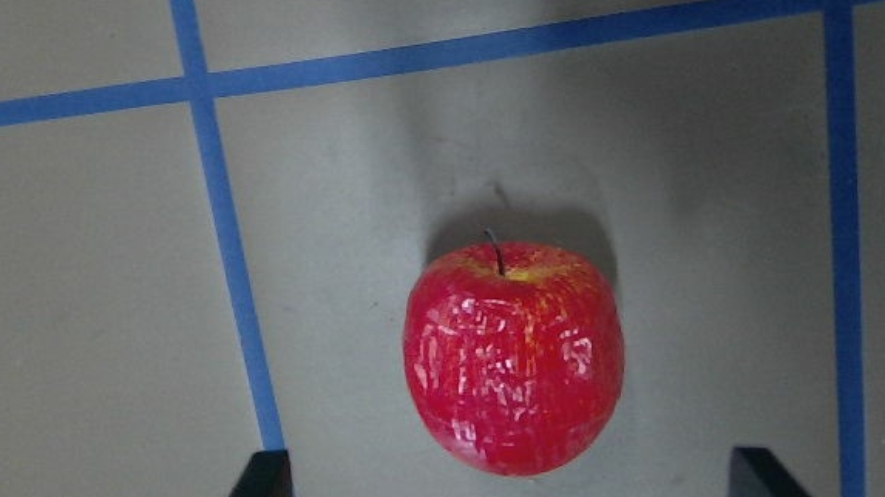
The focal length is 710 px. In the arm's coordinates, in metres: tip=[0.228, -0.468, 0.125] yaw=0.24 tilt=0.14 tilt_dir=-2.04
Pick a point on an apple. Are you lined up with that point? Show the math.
Apple: at (513, 352)
Going straight down, the gripper lands at: (517, 345)
Offset right in the image ≈ 0.000 m
Offset up in the image ≈ -0.002 m
Image right, in the arm's axes = (cos(yaw), sin(yaw)) = (cos(0.24), sin(0.24)) = (0.971, 0.238)
Image up, in the arm's axes = (-sin(yaw), cos(yaw)) = (-0.238, 0.971)
Move = offset right × image right + offset up × image up = 0.000 × (0.971, 0.238) + (-0.002) × (-0.238, 0.971) = (0.000, -0.002) m
Target = tip + move = (0.228, -0.468) + (0.000, -0.002) = (0.228, -0.470) m
Distance to move = √(0.000² + (-0.002)²) = 0.002 m
Lined up (within 0.02 m)? 0.002 < 0.02, so yes
